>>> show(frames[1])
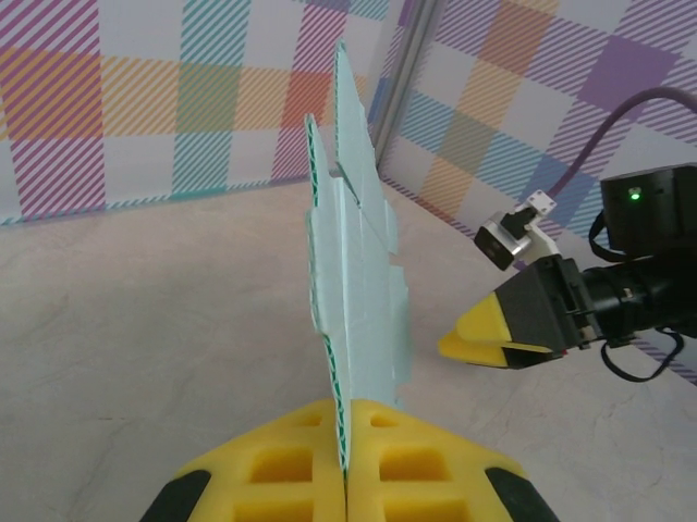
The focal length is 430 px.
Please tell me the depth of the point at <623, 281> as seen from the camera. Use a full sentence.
The point at <623, 281> lies at roughly 12.9in from the camera.
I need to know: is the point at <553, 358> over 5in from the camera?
yes
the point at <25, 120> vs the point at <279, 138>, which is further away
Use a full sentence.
Of the two, the point at <25, 120> and the point at <279, 138>, the farther is the point at <279, 138>.
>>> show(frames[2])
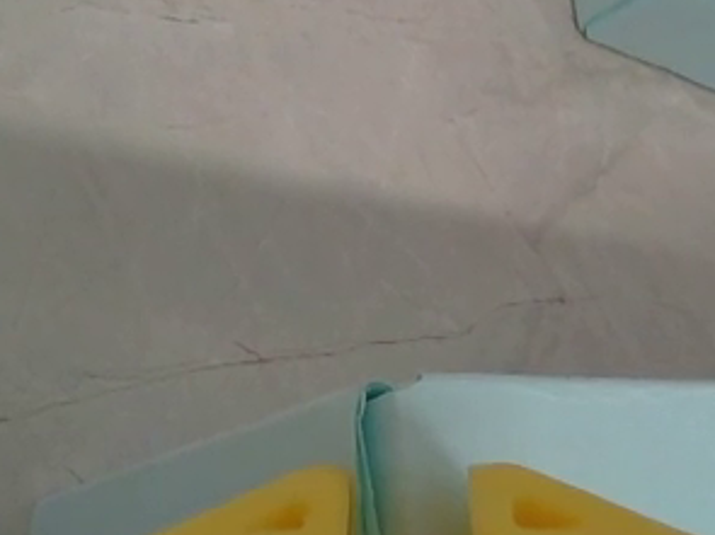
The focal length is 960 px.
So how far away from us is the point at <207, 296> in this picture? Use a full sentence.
The point at <207, 296> lies at roughly 8.0in from the camera.
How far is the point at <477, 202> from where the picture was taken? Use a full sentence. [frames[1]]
Relative to the camera, the point at <477, 202> sits at a depth of 30.3in.
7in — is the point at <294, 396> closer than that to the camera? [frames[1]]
no
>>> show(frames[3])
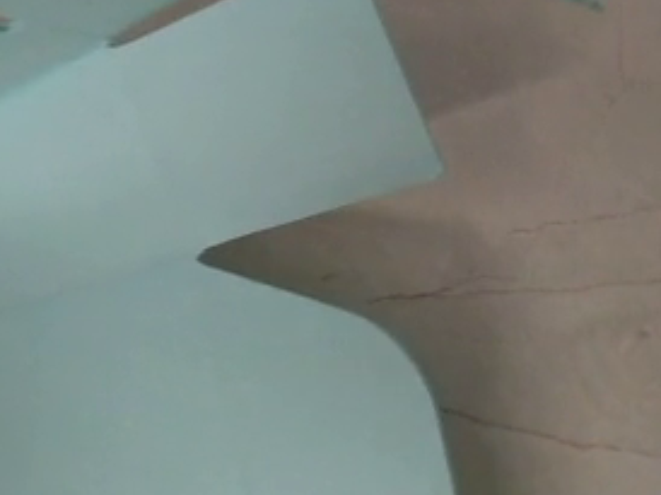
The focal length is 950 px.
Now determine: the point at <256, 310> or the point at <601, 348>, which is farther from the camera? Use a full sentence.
Ranking the point at <256, 310> and the point at <601, 348> by depth, the farther comes out as the point at <256, 310>.
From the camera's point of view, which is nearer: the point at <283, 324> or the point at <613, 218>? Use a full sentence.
In the depth comparison of the point at <283, 324> and the point at <613, 218>, the closer one is the point at <613, 218>.
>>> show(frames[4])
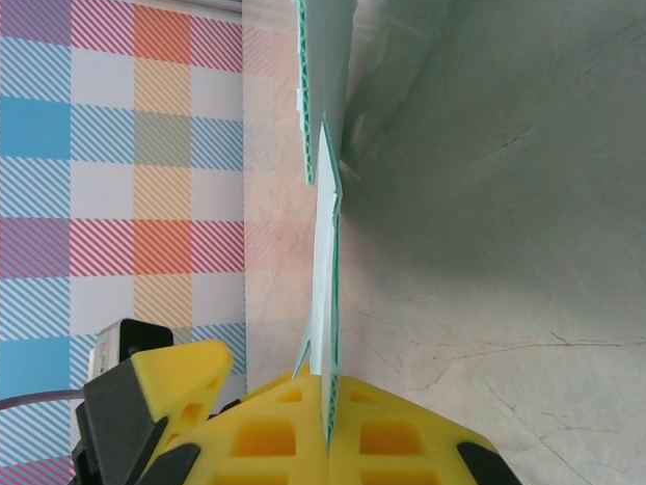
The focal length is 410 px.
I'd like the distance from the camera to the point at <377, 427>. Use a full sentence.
Relative to the camera, the point at <377, 427> sits at a depth of 2.8in.
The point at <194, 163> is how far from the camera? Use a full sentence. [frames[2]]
Measured from the camera, the point at <194, 163> is 8.2in away.
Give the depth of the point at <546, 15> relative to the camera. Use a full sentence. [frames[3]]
The camera is separated from the point at <546, 15> by 6.1in.
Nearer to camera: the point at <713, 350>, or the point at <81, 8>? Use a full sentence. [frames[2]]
Measured from the camera, the closer of the point at <713, 350> and the point at <81, 8> is the point at <81, 8>.
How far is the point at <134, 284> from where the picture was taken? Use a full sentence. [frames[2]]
Relative to the camera, the point at <134, 284> sits at a depth of 7.7in.
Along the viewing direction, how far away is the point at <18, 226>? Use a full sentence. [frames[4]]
The z-distance from the camera to the point at <18, 226> is 22.5in.
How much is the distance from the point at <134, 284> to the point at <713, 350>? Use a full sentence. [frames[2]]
From the point at <134, 284> to the point at <713, 350> it is 7.4in.
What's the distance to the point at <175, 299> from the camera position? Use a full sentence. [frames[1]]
The z-distance from the camera to the point at <175, 299> is 16.5in.
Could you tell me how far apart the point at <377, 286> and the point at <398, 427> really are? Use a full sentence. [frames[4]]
The vector from the point at <377, 286> to the point at <398, 427> has a length of 7.6in.
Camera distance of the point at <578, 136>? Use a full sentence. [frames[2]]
The point at <578, 136> is at a depth of 11.4in.
